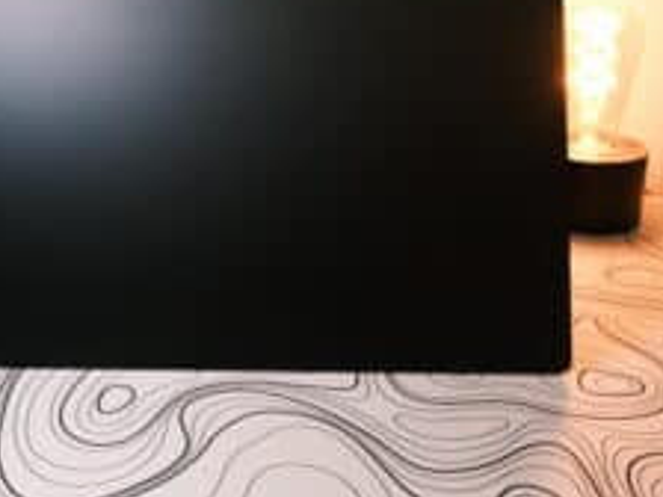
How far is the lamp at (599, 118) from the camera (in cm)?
63.9
